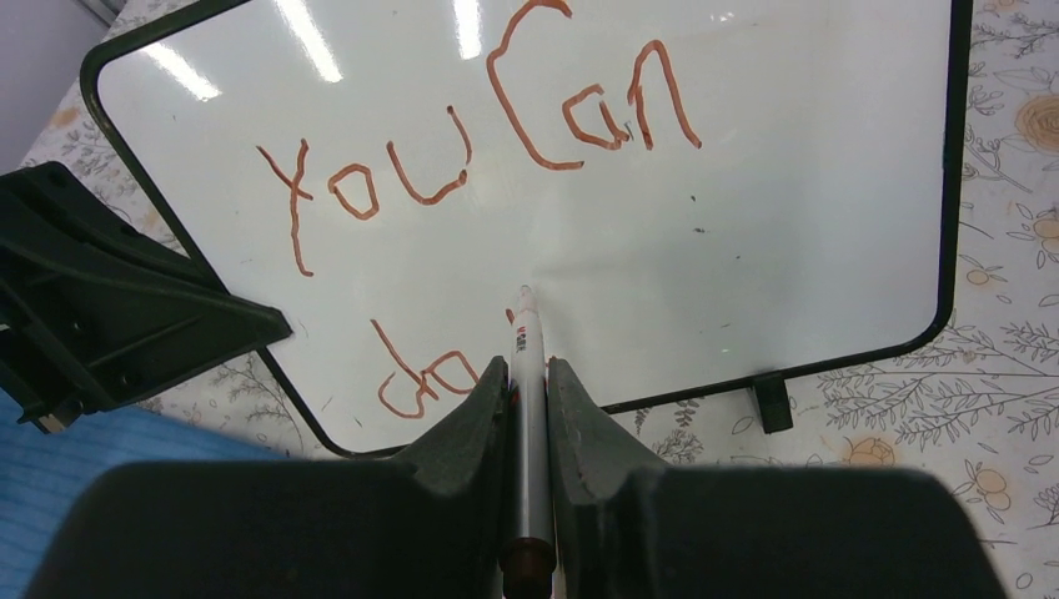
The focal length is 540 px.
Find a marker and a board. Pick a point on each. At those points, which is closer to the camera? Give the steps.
Marker: at (527, 552), depth: about 8.3 cm
Board: at (663, 159), depth: about 19.9 cm
Depths: 8.3 < 19.9
Closer: marker
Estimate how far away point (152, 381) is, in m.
0.244
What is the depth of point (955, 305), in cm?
26.0
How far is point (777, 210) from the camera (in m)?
0.206
